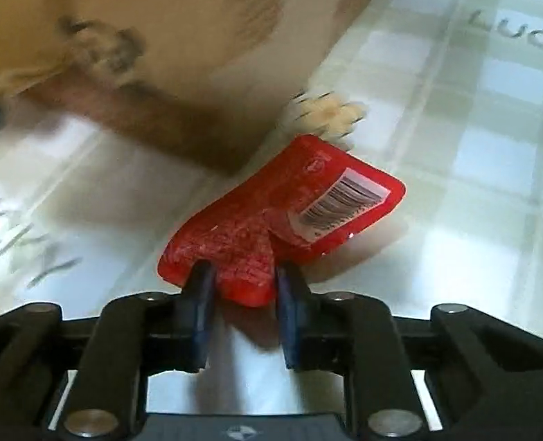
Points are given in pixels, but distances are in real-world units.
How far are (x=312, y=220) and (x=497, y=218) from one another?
0.256 feet

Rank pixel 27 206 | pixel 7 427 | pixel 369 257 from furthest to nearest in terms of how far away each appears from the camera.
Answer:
pixel 27 206, pixel 369 257, pixel 7 427

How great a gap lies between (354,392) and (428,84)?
202 mm

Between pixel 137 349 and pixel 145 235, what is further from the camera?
pixel 145 235

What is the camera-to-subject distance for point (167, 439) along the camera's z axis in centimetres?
5.7

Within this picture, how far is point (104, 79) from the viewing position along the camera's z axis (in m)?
0.20

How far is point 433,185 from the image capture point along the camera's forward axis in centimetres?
19.7

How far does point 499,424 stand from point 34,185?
213 millimetres

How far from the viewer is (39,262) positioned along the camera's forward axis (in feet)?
0.62

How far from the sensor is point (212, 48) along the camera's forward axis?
160mm

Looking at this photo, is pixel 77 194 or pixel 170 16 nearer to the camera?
pixel 170 16

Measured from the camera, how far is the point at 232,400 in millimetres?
151

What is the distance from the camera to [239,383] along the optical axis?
0.15m

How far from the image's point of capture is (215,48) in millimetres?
161

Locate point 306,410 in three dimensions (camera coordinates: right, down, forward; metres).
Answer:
(0.011, 0.057, 0.147)

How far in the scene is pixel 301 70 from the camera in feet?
0.75

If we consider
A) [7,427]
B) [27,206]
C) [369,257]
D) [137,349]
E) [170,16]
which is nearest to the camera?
[7,427]

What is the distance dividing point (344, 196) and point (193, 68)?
6.6 cm

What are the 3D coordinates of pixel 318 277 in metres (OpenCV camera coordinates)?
(0.015, 0.019, 0.166)

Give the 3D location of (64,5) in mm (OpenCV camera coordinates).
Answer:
(-80, -81, 174)

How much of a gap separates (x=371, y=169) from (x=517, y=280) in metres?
0.07

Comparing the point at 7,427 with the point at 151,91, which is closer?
the point at 7,427

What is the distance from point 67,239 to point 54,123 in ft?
0.26
